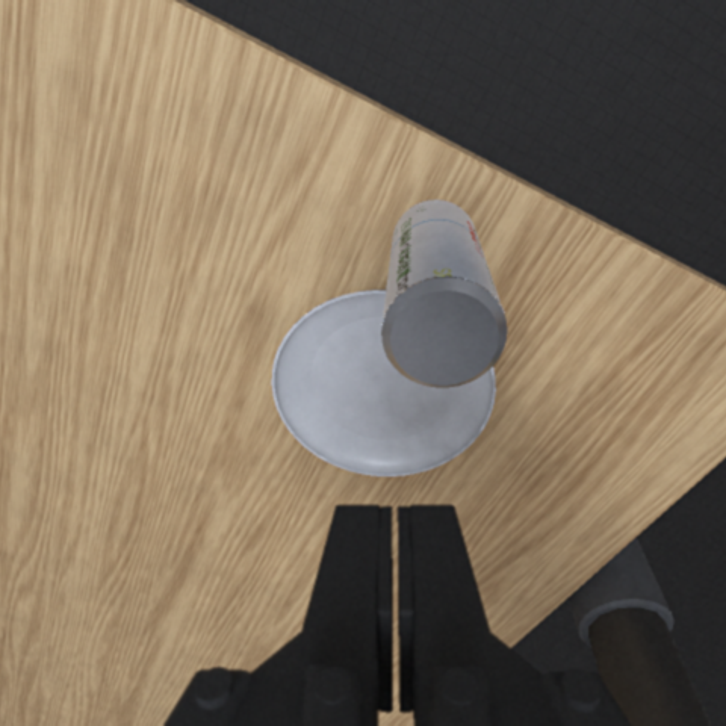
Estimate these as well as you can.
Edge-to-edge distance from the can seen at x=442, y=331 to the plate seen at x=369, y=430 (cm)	0.6 centimeters
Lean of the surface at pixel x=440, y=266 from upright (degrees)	0 degrees
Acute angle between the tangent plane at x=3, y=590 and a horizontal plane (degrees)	0 degrees
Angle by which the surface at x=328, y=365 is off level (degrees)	0 degrees
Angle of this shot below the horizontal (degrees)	58 degrees
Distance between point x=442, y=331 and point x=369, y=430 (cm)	21.1 centimeters
